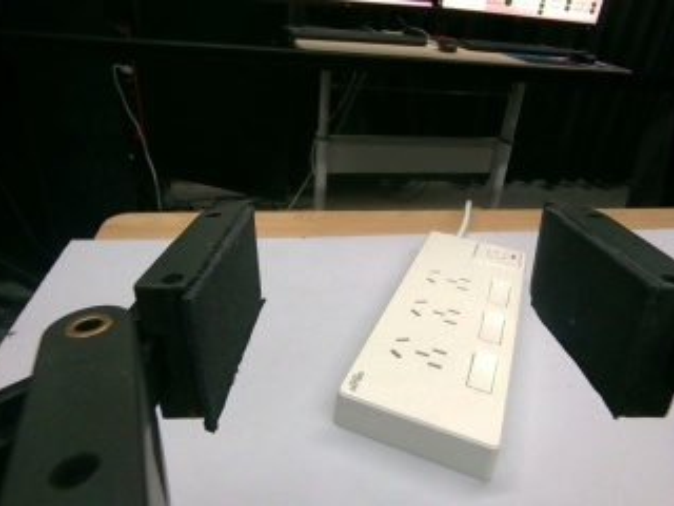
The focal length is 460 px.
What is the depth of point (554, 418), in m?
0.268
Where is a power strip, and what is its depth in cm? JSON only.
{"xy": [445, 340], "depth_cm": 28.5}
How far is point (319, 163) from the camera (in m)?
1.755
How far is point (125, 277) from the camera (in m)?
0.357
